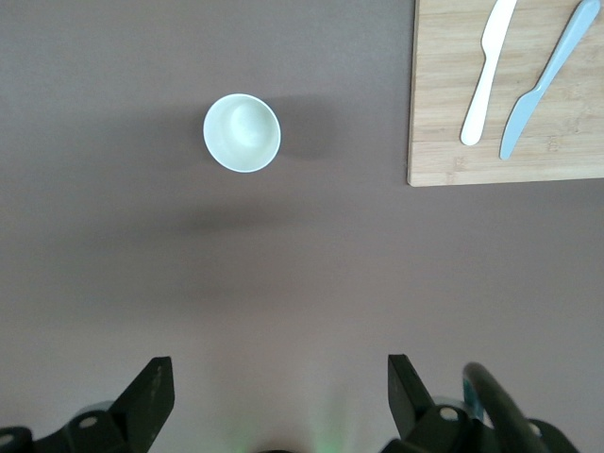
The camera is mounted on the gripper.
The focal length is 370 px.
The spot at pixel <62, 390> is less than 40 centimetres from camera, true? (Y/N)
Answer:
N.
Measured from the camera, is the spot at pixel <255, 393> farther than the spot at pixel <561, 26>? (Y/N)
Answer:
Y.
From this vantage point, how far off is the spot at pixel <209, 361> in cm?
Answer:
56.5 centimetres.
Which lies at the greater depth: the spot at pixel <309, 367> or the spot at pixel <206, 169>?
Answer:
The spot at pixel <309, 367>.
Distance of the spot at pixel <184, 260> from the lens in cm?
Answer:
50.0 centimetres.
